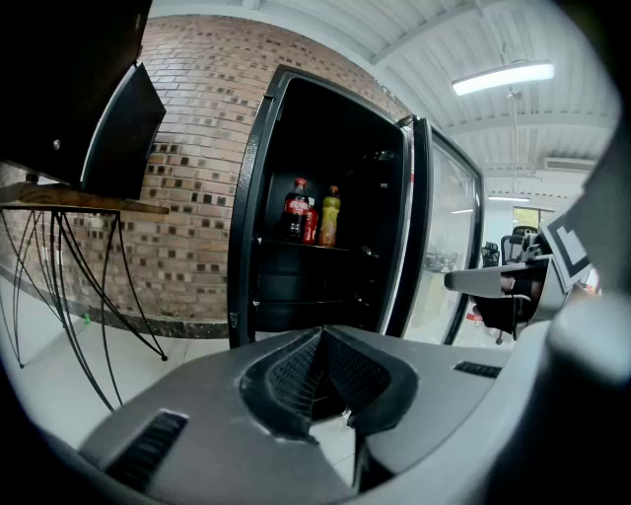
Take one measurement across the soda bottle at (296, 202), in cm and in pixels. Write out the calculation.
Real size: about 16.4 cm
Edges: (289, 241), (302, 178)
Size in the image = sqrt((302 - 289)^2 + (241 - 178)^2) = 64 px
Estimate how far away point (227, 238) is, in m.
0.742
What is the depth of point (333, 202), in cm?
51.1
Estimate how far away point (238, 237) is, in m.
0.219
